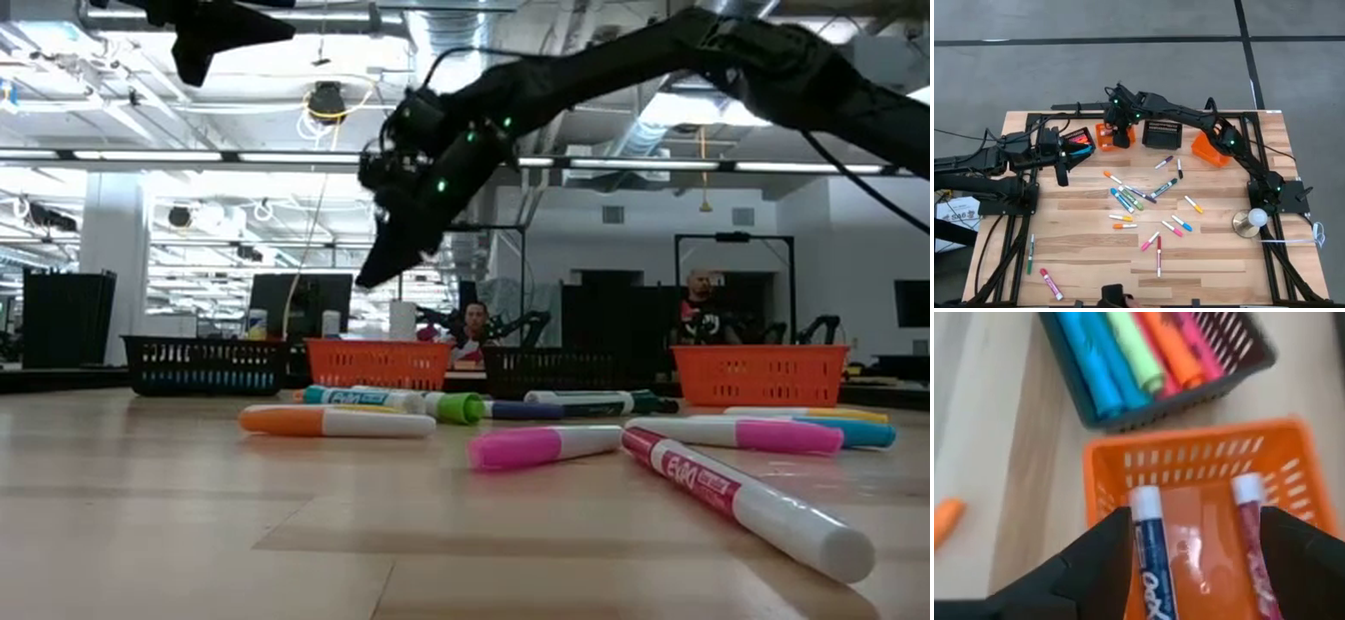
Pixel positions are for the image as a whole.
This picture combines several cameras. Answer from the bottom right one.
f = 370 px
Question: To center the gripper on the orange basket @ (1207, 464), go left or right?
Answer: Right

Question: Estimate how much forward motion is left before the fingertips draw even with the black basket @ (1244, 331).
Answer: 134 mm

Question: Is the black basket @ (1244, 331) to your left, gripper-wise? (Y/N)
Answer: N

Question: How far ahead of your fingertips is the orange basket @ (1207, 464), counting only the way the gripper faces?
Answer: 102 mm

